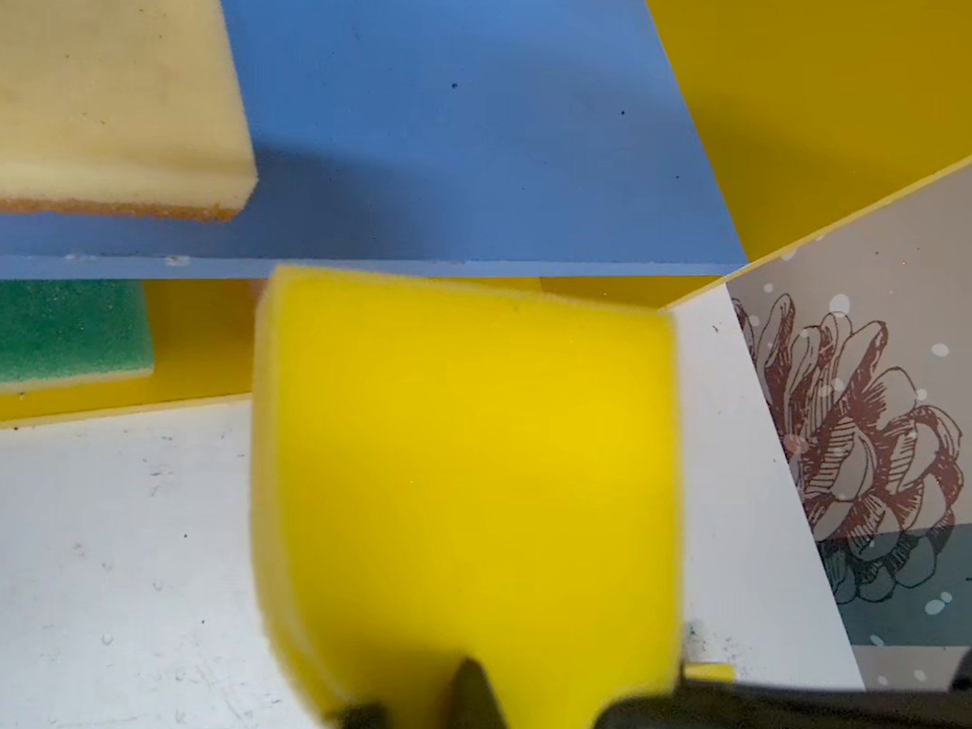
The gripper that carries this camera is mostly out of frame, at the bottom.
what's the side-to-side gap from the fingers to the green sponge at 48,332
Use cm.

left: 14

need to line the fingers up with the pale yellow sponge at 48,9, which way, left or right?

left

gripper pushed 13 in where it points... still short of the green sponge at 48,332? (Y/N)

N

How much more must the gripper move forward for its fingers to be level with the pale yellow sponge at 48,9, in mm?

92

